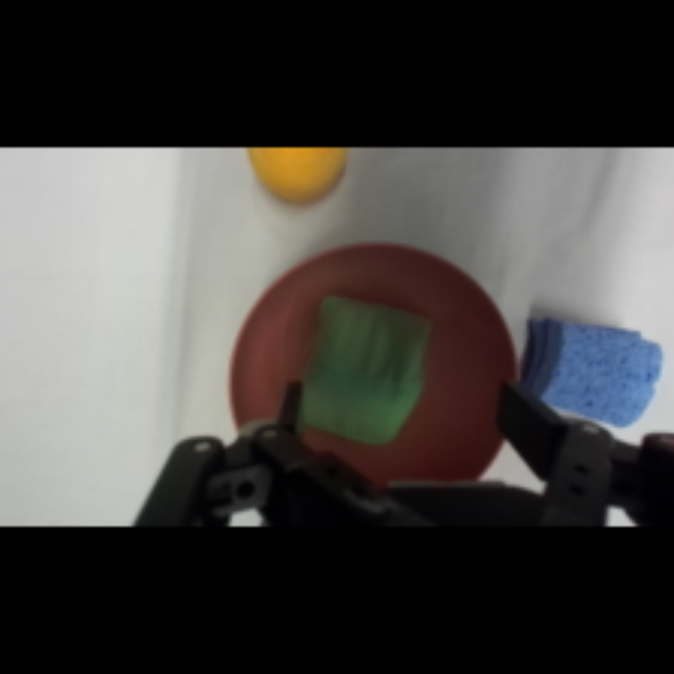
**Name the side of the blue block at (591,365) where the triangle is, left or right.**
left

**Dragging a cursor across the photo from the left edge to the right edge, which would it pass first, the triangle or the blue block at (591,365)?**
the triangle

